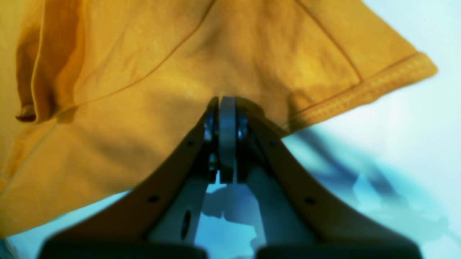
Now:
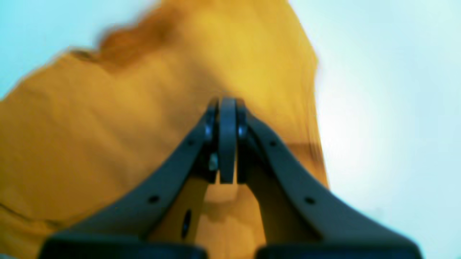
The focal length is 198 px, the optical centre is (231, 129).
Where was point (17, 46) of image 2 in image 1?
out of view
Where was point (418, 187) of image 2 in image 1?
out of view
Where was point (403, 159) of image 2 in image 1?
out of view
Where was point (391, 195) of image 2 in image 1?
out of view
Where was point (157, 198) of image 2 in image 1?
on the gripper
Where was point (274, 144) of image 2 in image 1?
on the gripper
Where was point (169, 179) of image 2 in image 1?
on the gripper
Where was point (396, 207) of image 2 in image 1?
out of view
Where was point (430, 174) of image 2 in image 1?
out of view
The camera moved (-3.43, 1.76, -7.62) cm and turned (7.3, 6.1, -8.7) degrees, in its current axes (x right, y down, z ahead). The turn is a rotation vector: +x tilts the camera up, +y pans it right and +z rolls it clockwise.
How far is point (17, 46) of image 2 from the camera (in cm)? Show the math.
In image 1: out of view, so can't triangulate
Estimated depth ≈ 20.4 cm
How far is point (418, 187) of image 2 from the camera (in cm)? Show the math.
In image 1: out of view, so can't triangulate
Estimated depth ≈ 17.9 cm
